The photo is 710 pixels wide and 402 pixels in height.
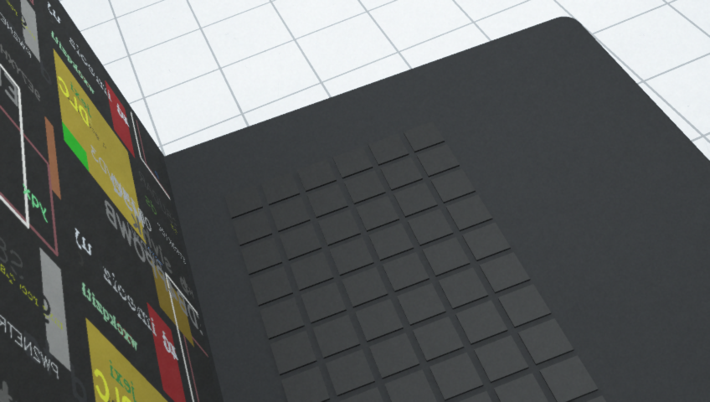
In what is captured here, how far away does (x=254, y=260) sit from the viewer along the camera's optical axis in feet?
1.301

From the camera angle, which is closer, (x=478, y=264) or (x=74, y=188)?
(x=74, y=188)

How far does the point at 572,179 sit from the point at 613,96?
6.0 cm

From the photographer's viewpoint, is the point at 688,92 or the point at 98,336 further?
the point at 688,92

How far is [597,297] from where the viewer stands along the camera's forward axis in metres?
0.351

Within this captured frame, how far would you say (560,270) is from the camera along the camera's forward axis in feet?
1.191

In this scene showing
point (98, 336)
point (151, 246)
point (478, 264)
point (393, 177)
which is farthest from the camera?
point (393, 177)

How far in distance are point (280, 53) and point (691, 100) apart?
23.5 centimetres

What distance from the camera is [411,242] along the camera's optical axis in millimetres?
388

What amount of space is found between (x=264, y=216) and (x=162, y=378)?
0.143 meters

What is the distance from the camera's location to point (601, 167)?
15.68 inches

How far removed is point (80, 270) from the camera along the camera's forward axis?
254mm

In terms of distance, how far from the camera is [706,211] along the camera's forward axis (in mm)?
370

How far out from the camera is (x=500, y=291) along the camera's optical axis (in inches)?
14.22

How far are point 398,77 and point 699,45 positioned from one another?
161 mm

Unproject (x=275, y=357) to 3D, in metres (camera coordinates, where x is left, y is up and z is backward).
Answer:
(0.033, -0.065, -0.358)

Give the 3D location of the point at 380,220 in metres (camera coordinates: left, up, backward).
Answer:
(-0.012, -0.009, -0.399)

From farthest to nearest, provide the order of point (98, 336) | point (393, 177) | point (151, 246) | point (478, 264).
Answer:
1. point (393, 177)
2. point (478, 264)
3. point (151, 246)
4. point (98, 336)

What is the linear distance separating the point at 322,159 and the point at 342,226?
0.049m

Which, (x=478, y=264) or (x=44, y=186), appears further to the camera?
(x=478, y=264)

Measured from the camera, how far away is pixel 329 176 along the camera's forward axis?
0.425 metres

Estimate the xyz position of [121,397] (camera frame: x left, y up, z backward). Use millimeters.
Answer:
(65, -54, -240)

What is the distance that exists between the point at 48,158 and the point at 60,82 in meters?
0.064
